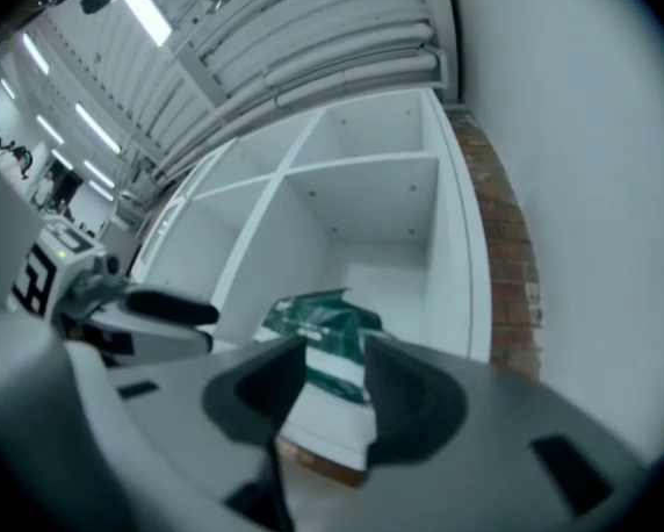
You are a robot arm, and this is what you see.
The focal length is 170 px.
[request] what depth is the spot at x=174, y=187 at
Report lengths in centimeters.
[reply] Roughly 218.6 centimeters.
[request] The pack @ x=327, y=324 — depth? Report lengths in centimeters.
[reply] Roughly 17.8 centimeters.
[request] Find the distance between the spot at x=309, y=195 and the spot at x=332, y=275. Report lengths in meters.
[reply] Roughly 0.206 meters.
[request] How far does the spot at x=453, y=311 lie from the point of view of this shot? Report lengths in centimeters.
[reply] Roughly 13.5 centimeters.
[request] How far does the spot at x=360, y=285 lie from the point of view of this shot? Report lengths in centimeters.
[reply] Roughly 40.9 centimeters.
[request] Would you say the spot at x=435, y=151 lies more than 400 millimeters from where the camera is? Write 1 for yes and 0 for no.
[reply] 0
